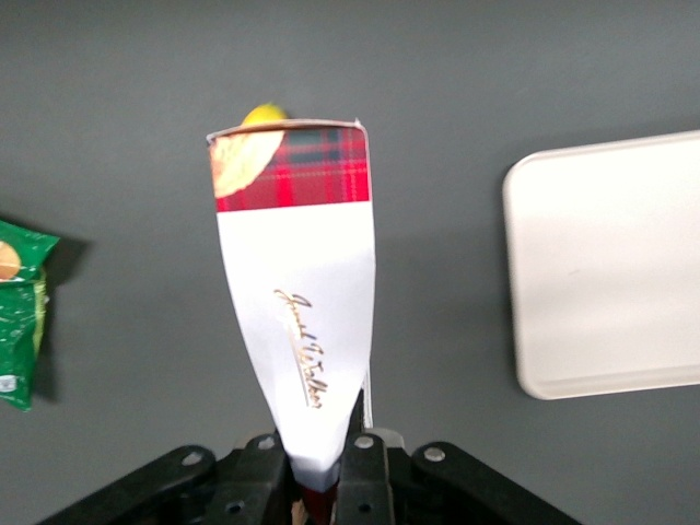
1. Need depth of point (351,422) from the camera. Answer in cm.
About 12.6 centimetres from the camera.
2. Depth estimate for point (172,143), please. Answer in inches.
Point (172,143) sits about 15.7 inches away.
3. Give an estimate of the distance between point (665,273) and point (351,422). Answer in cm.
Close to 41.5 centimetres.
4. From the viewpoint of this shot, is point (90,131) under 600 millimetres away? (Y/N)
Y
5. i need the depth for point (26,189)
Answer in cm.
It's about 41.0 centimetres away.
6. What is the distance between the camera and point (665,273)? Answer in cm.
40.8 centimetres or so.
